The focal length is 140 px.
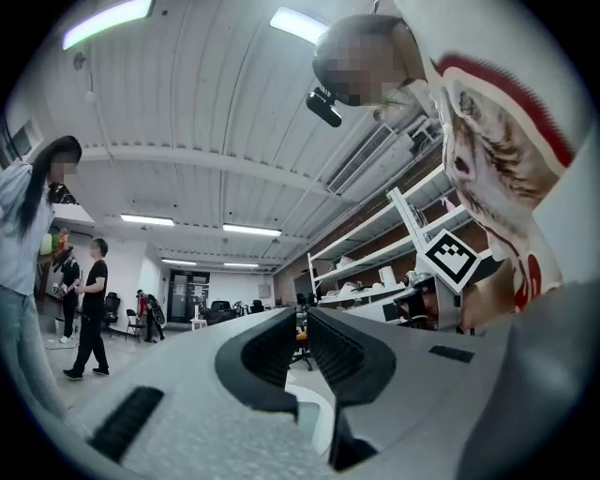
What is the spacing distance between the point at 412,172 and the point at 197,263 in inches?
254.08

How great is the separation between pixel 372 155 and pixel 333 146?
582mm

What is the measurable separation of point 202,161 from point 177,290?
17.989 ft

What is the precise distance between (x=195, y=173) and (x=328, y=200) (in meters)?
2.561

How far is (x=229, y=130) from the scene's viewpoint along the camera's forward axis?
4.603ft

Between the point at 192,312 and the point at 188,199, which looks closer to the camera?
the point at 188,199

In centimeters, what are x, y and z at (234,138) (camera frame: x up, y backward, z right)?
(132.1, -152.4, -85.7)

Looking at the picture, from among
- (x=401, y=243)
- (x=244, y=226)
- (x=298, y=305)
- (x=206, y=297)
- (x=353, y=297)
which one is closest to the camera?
(x=401, y=243)

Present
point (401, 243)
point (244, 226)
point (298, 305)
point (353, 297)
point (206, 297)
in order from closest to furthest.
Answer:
point (401, 243) → point (353, 297) → point (244, 226) → point (298, 305) → point (206, 297)

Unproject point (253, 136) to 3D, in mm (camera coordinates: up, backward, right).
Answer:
(1339, -1556, -609)

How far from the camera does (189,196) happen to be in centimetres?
221.9

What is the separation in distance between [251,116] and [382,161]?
1813 millimetres

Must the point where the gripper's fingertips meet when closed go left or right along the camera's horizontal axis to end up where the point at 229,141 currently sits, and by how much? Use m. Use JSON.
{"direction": "left", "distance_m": 0.950}

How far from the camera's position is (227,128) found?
137.5 cm

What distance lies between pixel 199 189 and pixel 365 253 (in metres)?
3.216

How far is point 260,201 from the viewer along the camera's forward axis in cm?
272.6

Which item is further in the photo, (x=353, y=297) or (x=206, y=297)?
(x=206, y=297)

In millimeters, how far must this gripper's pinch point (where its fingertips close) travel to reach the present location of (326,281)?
3233

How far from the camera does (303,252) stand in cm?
453.2

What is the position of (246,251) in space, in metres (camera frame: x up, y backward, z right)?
(-0.454, -4.949, -1.976)

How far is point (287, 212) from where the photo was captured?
3.167m

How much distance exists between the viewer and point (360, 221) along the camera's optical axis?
267.4 centimetres

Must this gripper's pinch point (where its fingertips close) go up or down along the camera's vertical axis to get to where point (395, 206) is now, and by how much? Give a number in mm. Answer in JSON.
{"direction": "up", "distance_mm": 435}

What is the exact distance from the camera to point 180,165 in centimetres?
162.7

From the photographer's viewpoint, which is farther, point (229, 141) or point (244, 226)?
point (244, 226)

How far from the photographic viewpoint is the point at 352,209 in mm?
2749

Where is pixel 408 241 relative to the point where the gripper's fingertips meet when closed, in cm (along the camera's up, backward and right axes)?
(3.1, -117.6, 112.6)
